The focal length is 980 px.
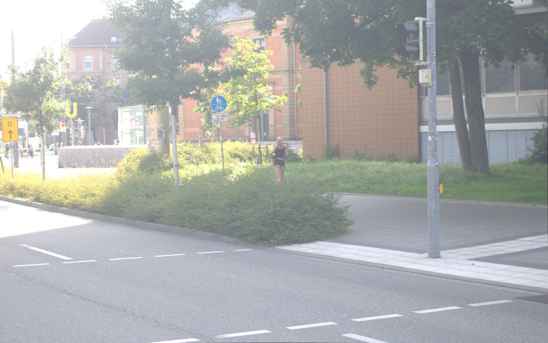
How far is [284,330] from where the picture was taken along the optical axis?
849 cm

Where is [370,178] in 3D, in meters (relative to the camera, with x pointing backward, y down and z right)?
(-28.34, 0.29, 2.86)

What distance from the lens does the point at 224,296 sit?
34.4ft

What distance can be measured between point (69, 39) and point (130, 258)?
18387mm

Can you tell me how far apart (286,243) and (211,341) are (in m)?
7.48

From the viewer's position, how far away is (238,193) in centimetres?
1700

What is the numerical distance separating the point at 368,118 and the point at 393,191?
17369 mm

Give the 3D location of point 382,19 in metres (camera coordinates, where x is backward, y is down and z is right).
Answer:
(-25.76, -3.88, 2.91)

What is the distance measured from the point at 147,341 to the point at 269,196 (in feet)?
28.0

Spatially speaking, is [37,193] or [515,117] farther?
[515,117]

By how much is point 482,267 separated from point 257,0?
48.2 ft

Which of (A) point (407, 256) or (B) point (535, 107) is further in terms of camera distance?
(B) point (535, 107)

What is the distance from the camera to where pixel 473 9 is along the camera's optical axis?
2068 cm

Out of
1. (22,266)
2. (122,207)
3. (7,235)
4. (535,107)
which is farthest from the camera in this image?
(535,107)

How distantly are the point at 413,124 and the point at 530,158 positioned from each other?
660 centimetres

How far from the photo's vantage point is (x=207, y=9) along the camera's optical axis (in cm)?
2010

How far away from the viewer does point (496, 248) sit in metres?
13.8

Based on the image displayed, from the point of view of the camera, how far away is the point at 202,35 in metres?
20.9

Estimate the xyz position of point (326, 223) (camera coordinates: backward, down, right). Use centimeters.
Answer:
(-1603, 89, 90)

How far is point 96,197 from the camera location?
23.7 metres

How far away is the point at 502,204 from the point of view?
19992mm

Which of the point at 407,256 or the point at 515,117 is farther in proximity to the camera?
the point at 515,117

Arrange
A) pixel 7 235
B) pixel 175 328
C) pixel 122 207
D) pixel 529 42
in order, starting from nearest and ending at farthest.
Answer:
1. pixel 175 328
2. pixel 7 235
3. pixel 529 42
4. pixel 122 207
